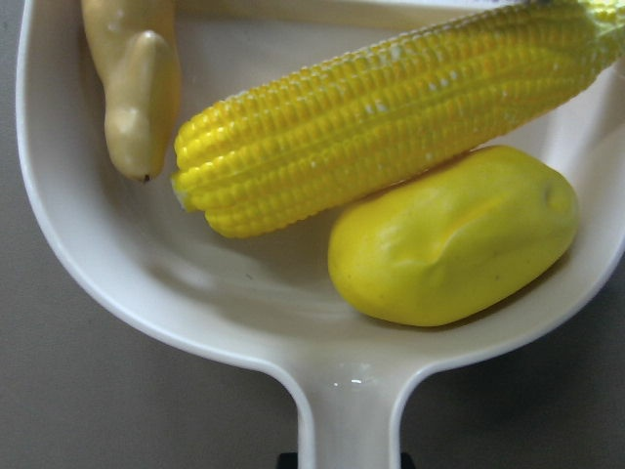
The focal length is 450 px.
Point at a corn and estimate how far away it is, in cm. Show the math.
Position in the image: (296, 147)
Edge pixels: (379, 43), (427, 168)
Apparent span = sqrt((427 - 379)^2 + (168 - 43)^2) = 134 px
Actual span ≈ 4.4 cm
Distance = focal length * actual span / apparent span = 450 * 4.4 / 134 = 14.8 cm
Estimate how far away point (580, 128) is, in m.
0.193
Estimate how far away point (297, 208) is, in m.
0.158
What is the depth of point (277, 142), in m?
0.148
